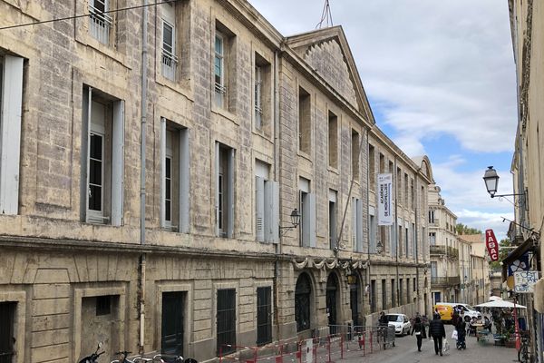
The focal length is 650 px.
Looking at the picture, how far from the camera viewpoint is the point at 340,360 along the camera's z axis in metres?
21.4

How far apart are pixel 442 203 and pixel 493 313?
89.8ft

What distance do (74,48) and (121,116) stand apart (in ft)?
6.45

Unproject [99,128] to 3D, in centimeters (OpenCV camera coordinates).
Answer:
(-375, -115, 1420)

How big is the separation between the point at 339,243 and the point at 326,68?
7.85 m

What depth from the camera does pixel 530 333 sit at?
20.4m

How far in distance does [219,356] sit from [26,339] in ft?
25.3

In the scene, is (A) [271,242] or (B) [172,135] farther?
(A) [271,242]

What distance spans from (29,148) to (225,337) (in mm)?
9277

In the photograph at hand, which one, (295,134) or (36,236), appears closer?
(36,236)

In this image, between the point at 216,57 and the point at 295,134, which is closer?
the point at 216,57

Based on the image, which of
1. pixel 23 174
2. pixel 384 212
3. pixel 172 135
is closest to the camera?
pixel 23 174

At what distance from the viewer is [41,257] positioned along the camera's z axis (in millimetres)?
11711

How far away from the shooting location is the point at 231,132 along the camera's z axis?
1973 centimetres

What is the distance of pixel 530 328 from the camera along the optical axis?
805 inches

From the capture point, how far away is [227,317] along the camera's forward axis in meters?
19.0

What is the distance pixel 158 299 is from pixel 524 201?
14.8 metres

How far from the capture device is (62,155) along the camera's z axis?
12.4 meters

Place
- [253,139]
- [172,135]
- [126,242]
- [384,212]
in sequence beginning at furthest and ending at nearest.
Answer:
[384,212], [253,139], [172,135], [126,242]

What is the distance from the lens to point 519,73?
19219mm

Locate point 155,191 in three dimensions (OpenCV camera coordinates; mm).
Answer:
(-2766, 226, 15531)

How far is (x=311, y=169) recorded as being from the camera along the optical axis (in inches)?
1048

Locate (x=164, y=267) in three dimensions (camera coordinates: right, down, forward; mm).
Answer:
(-2574, 2053, 15672)
